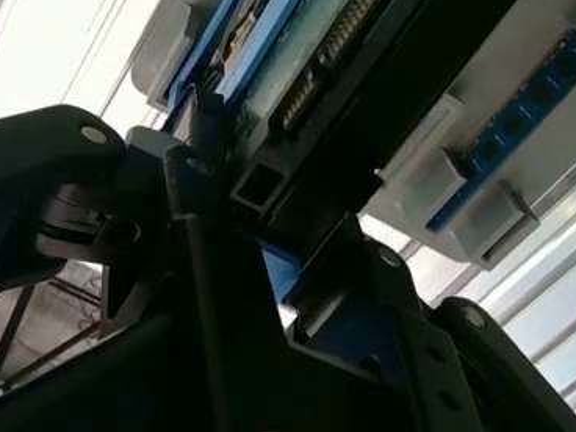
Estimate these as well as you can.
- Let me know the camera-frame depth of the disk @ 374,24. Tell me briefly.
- Approximately 10.3 cm.
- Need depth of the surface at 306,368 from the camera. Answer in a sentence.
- I'd say 9.0 cm.
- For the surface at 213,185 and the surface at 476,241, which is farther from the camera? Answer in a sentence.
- The farther one is the surface at 476,241.
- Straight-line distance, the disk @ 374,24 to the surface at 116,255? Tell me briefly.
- About 5.9 cm apart.
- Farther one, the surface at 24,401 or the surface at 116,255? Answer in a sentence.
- The surface at 116,255 is the more distant one.
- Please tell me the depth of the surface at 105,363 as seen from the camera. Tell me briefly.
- 7.3 cm from the camera.
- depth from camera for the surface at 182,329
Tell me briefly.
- Roughly 8.2 cm from the viewpoint.
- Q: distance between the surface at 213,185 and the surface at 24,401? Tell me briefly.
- Straight line: 5.9 cm.
